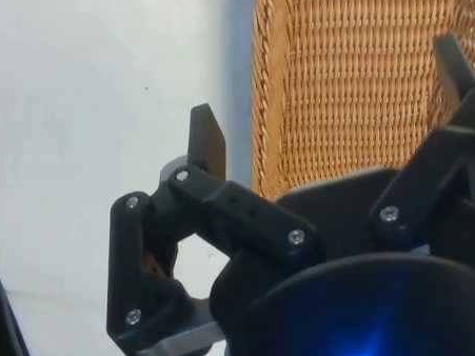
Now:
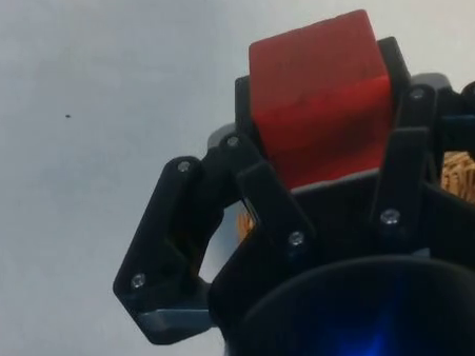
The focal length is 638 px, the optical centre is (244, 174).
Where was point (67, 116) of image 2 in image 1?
out of view
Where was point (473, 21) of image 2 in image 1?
out of view
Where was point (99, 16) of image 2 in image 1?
out of view
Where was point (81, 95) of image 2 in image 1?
out of view
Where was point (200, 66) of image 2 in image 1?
out of view
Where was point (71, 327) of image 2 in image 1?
[56, 117]
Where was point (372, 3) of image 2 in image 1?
out of view
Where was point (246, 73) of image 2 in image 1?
out of view
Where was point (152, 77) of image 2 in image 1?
out of view
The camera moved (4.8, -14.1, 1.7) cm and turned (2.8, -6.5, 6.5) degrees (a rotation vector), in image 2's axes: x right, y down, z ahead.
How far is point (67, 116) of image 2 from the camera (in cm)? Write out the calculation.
Match in image 1: out of view, so can't triangulate
Estimated depth ≈ 42.9 cm
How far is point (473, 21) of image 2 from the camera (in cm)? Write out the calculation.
Match in image 1: out of view, so can't triangulate
Estimated depth ≈ 40.5 cm
